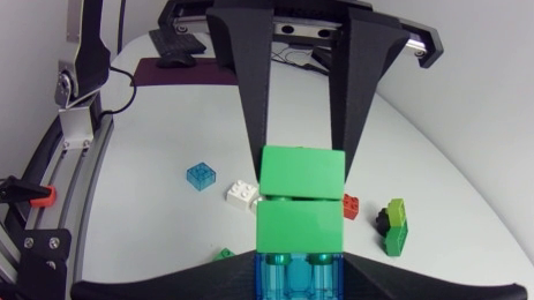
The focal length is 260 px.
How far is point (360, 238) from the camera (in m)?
0.380
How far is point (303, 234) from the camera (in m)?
0.095
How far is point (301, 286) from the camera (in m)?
0.092
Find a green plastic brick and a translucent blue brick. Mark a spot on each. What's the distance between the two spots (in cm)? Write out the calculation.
Green plastic brick: pixel (302, 173), depth ≈ 9.5 cm
Translucent blue brick: pixel (299, 279), depth ≈ 9.2 cm
Gap across the image ≈ 3.9 cm
Depth gap = 9.5 - 9.2 = 0.3 cm
Straight-line distance = √(gap across the image² + depth gap²) = √(3.9² + 0.3²) = 3.9 cm
